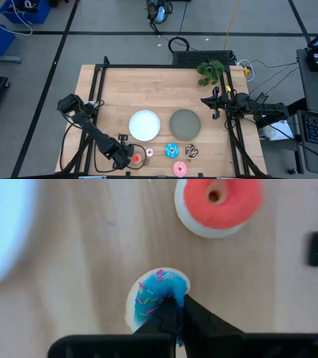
The surface at (297, 262) is at a depth of 12.2 cm.
Between the surface at (295, 253) and the tiny blue donut at (156, 293), the greater distance from the camera belongs to the surface at (295, 253).
The estimated depth of the surface at (226, 213) from the camera is 9.3 cm.
Seen from the camera, the surface at (40, 205) lies at a depth of 10.6 cm.
Looking through the camera, the surface at (309, 288) is about 12.6 cm away.
The surface at (135, 231) appears at a camera distance of 11.4 cm.
From the surface at (295, 253) to the tiny blue donut at (156, 293) it is 11.2 cm.
The camera depth at the surface at (128, 297) is 12.0 cm.
